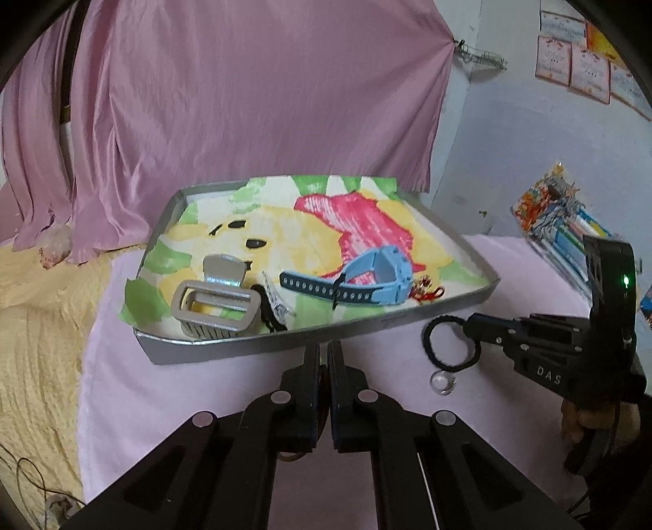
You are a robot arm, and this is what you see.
Between pixel (403, 243) and the small silver clip at (277, 302), the more distant from the lens is pixel (403, 243).
In this image, the depth of pixel (443, 359) is roughly 18.9 cm.
Looking through the camera, pixel (501, 200) is about 93.4 cm away.
The range from the camera to pixel (520, 385) is 17.3 cm.
